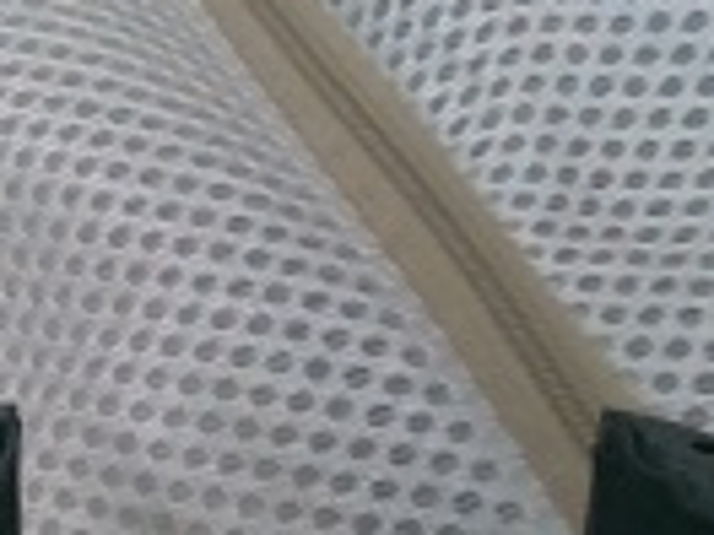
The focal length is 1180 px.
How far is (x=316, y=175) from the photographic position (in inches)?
6.73

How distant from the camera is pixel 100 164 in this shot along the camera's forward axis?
0.530ft

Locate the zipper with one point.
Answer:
(397,164)

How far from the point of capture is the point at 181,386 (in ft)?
0.43

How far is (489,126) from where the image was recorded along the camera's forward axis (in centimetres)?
20.2

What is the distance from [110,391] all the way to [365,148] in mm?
66

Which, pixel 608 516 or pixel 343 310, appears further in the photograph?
pixel 343 310

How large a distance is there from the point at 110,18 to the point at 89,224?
0.05m

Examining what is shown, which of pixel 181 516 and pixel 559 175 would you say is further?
pixel 559 175

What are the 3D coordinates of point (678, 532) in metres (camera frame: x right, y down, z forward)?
(0.023, 0.019, 0.087)

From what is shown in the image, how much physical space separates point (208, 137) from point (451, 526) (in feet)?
0.23

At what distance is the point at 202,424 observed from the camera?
129mm

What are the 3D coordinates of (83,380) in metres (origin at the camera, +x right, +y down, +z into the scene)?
(-0.032, 0.013, 0.136)

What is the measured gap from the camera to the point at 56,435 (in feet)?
0.44

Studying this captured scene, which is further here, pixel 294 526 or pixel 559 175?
pixel 559 175

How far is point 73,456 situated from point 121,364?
0.040 ft

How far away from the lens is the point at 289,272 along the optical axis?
0.14m

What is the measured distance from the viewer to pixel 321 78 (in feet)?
0.64
